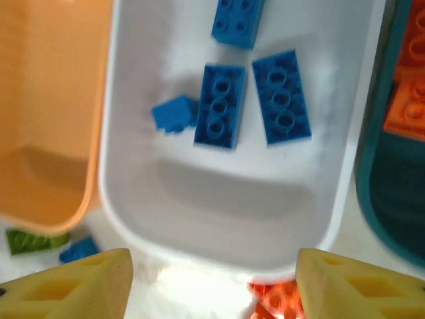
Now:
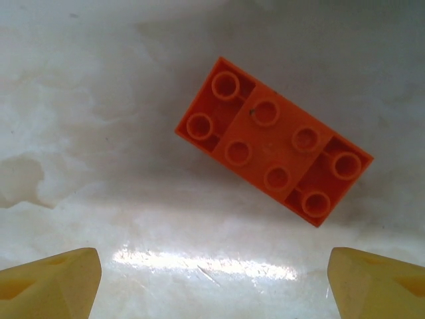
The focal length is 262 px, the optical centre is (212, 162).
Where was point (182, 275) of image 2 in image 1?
out of view
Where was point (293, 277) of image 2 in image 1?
out of view
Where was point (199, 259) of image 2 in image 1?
out of view
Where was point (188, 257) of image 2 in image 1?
out of view
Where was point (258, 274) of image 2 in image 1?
out of view
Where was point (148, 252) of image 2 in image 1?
out of view
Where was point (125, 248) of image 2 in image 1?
out of view
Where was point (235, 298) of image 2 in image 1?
out of view
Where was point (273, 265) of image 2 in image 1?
out of view
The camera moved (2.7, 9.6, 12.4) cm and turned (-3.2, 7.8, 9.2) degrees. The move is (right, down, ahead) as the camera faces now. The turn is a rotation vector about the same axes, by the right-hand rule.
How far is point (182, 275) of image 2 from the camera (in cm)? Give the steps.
Same point in image 1: out of view, so can't triangulate
Depth by eye ≈ 12.6 cm
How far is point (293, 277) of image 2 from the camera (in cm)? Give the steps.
Same point in image 1: out of view, so can't triangulate
Depth by eye ≈ 11.9 cm
